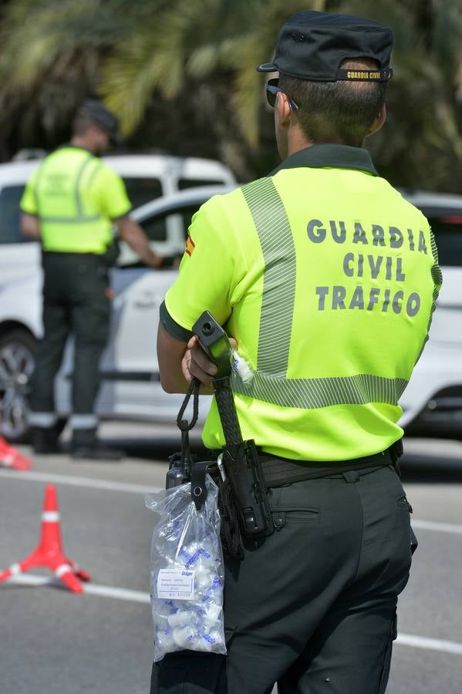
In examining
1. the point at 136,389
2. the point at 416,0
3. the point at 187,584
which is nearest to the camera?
the point at 187,584

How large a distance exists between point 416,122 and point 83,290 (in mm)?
10453

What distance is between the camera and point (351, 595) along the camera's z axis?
4.38 m

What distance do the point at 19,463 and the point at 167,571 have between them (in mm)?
12141

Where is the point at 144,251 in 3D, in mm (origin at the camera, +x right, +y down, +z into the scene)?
(-577, -636, 16374)

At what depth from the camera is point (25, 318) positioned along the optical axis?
18.1 meters

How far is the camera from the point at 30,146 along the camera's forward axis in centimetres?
3739

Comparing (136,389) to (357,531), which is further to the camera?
(136,389)

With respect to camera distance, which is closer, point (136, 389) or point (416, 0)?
point (136, 389)

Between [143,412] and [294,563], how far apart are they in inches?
495

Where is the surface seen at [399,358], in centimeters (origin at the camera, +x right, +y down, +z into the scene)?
(31, 2, 444)

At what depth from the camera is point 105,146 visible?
17233 millimetres

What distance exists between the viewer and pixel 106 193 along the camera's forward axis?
1652 centimetres

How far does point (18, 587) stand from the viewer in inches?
419

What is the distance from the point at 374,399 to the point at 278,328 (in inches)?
10.5

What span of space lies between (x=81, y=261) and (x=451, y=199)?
9.32 ft

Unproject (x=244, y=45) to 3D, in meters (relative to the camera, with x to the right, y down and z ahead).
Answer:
(0.14, -3.14, 25.46)

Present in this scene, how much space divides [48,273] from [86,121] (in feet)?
3.58

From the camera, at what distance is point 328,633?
4383 millimetres

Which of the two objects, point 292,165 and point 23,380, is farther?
point 23,380

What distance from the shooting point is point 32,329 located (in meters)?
18.1

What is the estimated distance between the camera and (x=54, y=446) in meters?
17.8

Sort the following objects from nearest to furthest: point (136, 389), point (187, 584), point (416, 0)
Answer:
point (187, 584)
point (136, 389)
point (416, 0)
